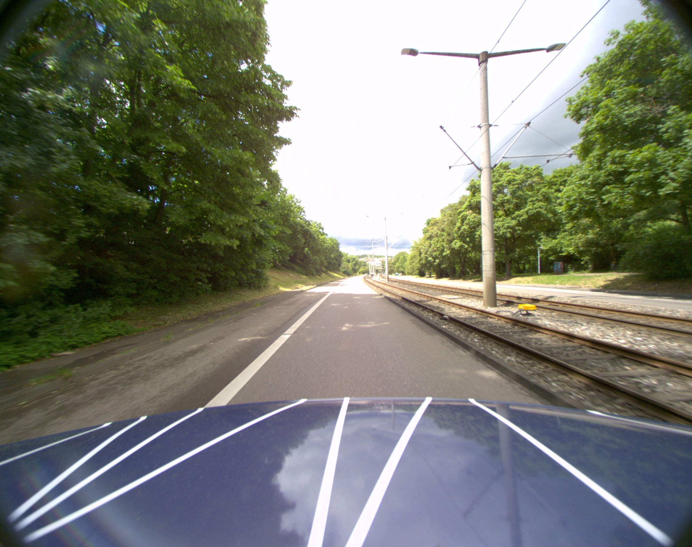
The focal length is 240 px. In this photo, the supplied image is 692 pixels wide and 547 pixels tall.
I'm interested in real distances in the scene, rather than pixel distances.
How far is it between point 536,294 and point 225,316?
17.0 meters

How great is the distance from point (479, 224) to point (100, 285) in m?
31.2

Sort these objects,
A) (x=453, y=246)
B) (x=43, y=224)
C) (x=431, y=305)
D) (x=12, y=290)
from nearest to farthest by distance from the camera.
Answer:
(x=12, y=290), (x=43, y=224), (x=431, y=305), (x=453, y=246)

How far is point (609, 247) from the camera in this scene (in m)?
24.0

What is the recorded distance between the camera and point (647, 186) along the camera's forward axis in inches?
357

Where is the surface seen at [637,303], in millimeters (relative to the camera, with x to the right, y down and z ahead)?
(11925, 1135, 9992)

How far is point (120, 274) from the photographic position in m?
6.76

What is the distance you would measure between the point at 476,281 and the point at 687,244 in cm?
1894

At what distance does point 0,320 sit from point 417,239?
62.3 metres

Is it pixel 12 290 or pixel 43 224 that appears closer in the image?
pixel 12 290

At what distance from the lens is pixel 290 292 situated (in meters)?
22.3

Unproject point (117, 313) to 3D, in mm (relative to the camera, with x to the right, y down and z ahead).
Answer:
(-7074, 1160, 7478)

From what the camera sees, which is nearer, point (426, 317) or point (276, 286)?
point (426, 317)

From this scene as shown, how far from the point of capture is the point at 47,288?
4.45 m

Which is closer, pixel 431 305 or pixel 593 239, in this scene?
pixel 431 305

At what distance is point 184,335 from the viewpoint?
22.4 feet

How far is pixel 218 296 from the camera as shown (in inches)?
551

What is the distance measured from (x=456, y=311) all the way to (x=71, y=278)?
11.8m

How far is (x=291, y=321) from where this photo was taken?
9107mm

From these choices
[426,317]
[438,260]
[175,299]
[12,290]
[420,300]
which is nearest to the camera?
[12,290]

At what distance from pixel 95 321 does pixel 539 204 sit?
31.6 m

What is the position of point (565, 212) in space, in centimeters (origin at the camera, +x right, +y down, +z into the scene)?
(1227, -358, 1365)

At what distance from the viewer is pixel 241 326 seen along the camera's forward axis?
8.40 m
